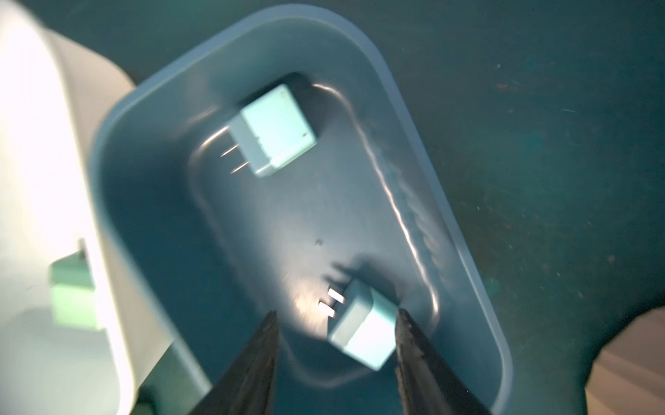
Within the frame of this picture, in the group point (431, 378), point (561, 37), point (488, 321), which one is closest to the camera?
point (431, 378)

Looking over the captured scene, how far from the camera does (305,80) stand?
165mm

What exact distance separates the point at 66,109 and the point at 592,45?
12.86 inches

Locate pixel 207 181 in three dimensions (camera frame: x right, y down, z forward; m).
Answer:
(-0.095, -0.012, 0.179)

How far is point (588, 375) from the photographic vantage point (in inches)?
7.85

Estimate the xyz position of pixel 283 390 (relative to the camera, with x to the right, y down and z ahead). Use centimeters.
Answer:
(-3.7, 13.9, 18.0)

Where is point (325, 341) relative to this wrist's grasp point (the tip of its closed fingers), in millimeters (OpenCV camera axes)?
(-11, 64, 105)

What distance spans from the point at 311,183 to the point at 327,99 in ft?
0.19

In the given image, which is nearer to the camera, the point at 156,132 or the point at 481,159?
the point at 156,132

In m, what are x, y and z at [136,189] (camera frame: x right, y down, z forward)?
(-0.115, -0.004, 0.137)

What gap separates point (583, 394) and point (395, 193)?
23.5 cm

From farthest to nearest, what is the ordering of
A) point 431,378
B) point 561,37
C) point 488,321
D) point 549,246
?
point 549,246 → point 561,37 → point 488,321 → point 431,378

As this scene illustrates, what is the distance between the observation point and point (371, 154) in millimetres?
177

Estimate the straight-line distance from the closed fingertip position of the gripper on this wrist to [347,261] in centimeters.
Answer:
9.6

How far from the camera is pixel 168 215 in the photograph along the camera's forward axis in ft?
0.50

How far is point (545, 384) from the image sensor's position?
20.2cm

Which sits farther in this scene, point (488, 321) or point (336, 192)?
point (336, 192)

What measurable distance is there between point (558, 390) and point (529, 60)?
257mm

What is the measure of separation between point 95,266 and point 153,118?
0.08 metres

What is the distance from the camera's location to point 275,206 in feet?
0.60

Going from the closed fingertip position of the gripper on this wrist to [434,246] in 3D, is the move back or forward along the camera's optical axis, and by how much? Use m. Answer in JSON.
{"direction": "forward", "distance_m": 0.065}

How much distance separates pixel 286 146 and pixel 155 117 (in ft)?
0.24

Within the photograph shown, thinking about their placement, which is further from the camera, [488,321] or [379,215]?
[379,215]

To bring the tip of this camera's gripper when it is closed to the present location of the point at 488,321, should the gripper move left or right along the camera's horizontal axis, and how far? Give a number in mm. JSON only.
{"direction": "right", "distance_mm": 83}

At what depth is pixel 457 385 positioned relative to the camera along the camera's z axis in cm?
6.4

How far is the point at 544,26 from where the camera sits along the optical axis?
165 millimetres

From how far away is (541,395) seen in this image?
0.20 metres
